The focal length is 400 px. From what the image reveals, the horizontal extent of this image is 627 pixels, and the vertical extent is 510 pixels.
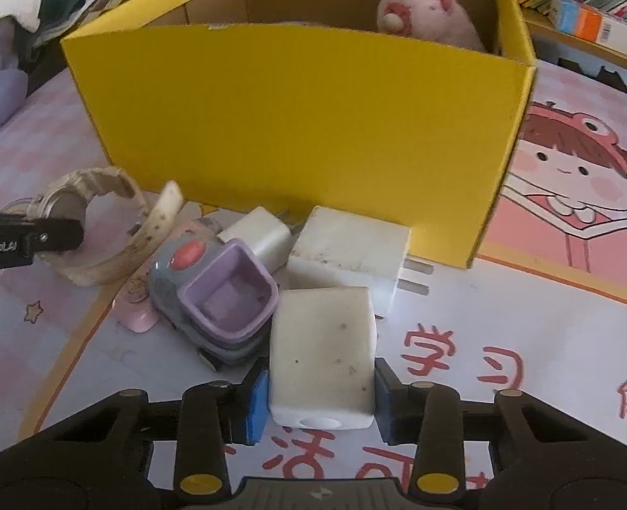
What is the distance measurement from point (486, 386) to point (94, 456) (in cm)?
16.2

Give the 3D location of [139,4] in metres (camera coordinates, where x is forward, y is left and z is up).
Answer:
(0.214, 0.117, 0.169)

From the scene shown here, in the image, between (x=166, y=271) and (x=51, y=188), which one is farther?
(x=51, y=188)

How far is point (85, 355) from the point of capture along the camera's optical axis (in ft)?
0.603

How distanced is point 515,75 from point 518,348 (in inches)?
4.97

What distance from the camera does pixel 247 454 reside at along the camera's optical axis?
6.02 inches

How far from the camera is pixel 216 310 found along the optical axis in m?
0.157

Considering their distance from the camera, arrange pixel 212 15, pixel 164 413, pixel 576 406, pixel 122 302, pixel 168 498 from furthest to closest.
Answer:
pixel 212 15
pixel 122 302
pixel 576 406
pixel 164 413
pixel 168 498

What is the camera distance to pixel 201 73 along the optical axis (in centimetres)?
16.5

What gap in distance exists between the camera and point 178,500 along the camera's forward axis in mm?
52

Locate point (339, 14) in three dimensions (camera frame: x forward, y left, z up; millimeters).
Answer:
(312, -22, 214)

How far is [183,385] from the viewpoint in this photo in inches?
6.82

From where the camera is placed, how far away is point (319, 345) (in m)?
0.134

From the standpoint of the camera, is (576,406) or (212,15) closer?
(576,406)

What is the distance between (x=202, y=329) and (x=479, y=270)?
0.145m

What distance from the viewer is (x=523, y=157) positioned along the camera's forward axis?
26.7cm

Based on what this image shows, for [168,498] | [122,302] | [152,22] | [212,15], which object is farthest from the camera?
[212,15]

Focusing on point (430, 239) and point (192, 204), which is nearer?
point (430, 239)

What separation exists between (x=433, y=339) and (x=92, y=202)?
24.1cm

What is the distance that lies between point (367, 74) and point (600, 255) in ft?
0.610

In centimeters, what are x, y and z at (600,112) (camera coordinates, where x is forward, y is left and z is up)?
(31.8, -29.4, 15.0)

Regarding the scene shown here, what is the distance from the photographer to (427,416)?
7.8 cm

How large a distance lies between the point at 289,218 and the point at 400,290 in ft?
0.236
